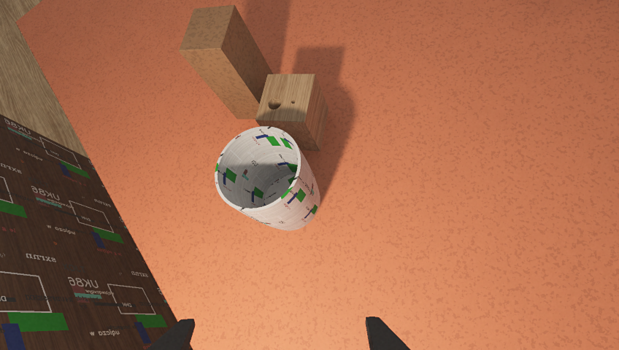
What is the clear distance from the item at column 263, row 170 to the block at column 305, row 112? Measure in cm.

2.8 centimeters

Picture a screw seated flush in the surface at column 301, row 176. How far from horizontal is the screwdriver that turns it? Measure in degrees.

1 deg

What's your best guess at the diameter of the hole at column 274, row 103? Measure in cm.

1.7 centimeters

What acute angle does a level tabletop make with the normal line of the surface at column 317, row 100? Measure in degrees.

0 deg

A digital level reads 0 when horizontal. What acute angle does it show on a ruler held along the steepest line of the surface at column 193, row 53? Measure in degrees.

88 deg

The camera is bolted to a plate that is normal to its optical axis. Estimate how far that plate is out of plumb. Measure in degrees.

63 deg

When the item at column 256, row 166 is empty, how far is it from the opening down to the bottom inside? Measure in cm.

11.3 centimeters

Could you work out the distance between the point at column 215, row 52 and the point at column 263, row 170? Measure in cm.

14.8 centimeters

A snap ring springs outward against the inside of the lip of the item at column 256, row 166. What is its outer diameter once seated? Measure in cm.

8.8 centimeters

